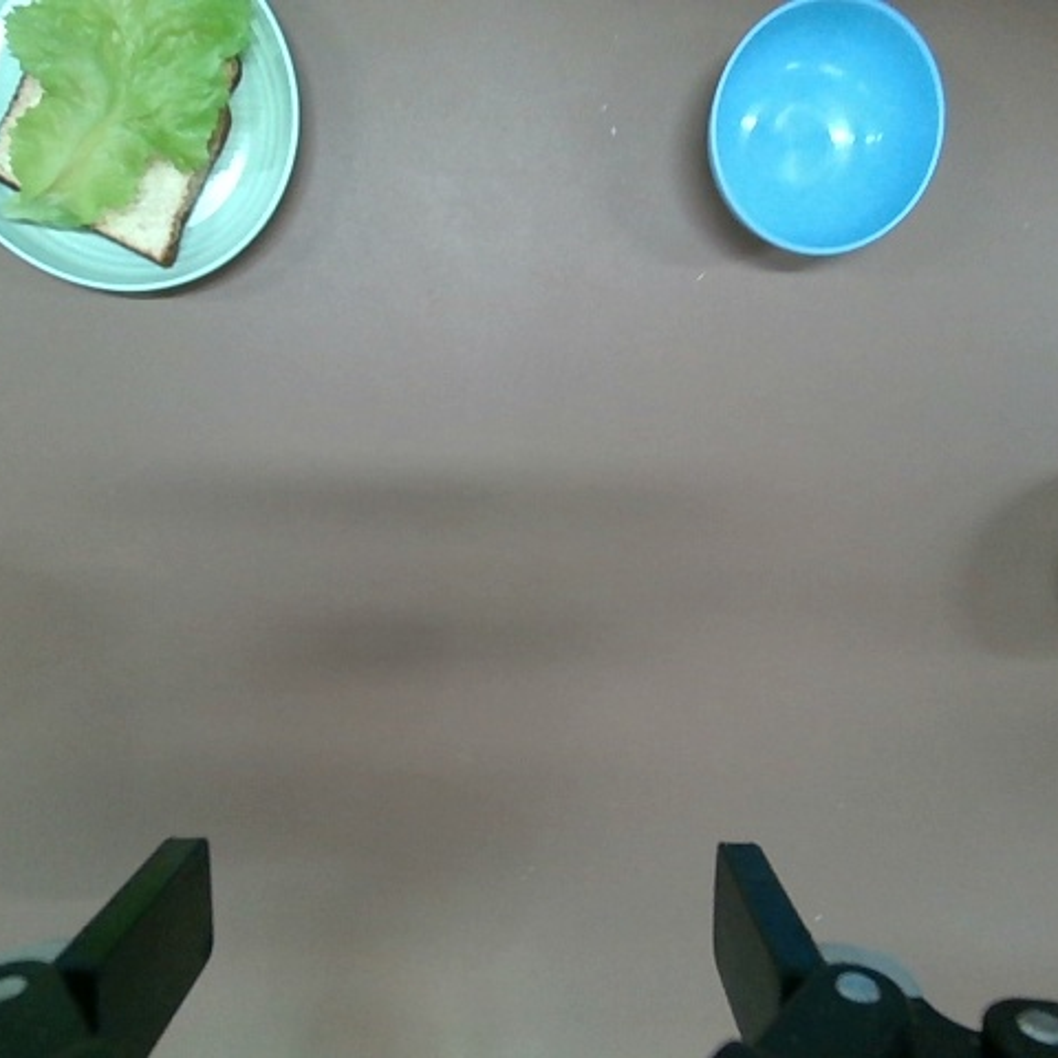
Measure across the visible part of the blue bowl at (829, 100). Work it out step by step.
True size ≈ 13.0 cm
Edges: (710, 127), (944, 127)
Size in pixels = 944 - 710 = 234 px
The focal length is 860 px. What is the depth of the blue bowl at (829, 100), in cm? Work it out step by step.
Distance = focal length * true size / size in pixels = 860 * 13.0 / 234 = 47.8 cm
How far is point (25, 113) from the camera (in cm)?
44.0
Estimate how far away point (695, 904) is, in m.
0.646
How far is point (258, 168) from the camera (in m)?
0.480
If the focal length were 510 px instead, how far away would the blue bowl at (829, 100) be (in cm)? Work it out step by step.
Distance = focal length * true size / size in pixels = 510 * 13.0 / 234 = 28.3 cm
